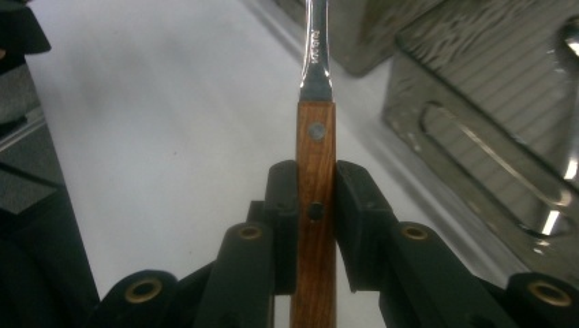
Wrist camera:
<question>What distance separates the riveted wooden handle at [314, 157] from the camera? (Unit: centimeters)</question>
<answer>8.6 cm</answer>
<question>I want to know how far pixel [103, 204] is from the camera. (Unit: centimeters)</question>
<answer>22.9 cm</answer>
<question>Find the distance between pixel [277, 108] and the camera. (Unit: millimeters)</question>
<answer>237 mm</answer>
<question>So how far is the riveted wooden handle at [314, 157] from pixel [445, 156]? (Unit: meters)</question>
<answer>0.122 m</answer>
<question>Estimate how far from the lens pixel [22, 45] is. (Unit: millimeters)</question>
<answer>128 mm</answer>
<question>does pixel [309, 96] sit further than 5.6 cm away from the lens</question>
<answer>Yes</answer>
